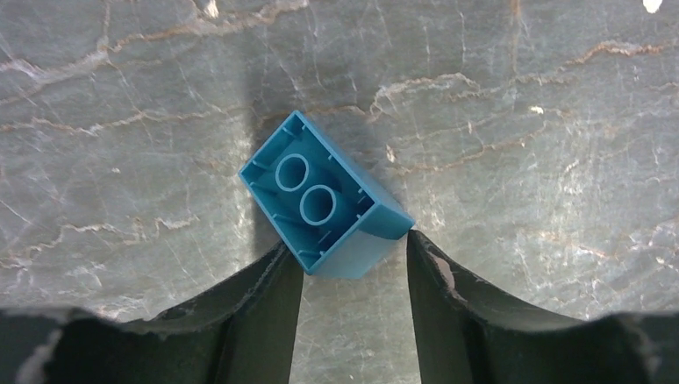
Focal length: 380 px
point (576, 280) vs point (495, 125) closest	point (495, 125)
point (496, 201) vs point (309, 248) closest	point (309, 248)
Euclidean point (496, 201)–point (495, 125) (millimeters)	31
